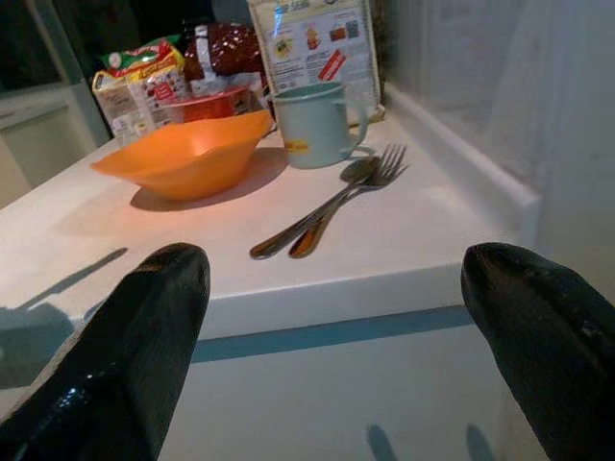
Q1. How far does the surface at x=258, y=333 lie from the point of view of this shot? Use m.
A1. 0.277 m

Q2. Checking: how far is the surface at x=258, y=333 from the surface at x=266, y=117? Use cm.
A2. 26.4 cm

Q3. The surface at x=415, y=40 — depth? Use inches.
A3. 16.6 in

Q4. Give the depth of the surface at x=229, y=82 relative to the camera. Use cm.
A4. 59.5 cm

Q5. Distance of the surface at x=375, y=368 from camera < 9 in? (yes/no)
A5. No

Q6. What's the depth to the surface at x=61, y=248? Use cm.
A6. 38.0 cm

